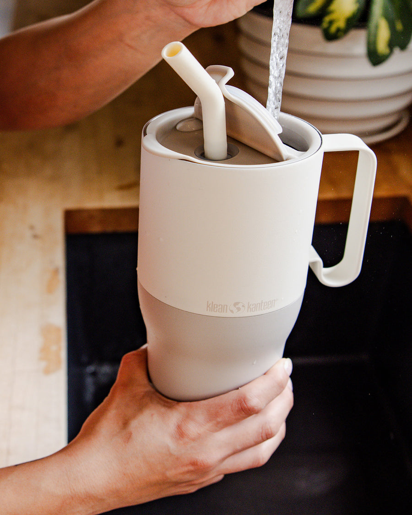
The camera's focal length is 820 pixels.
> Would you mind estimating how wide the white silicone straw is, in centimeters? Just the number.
1.1
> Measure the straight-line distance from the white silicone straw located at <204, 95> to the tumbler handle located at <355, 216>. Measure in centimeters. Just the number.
12.8
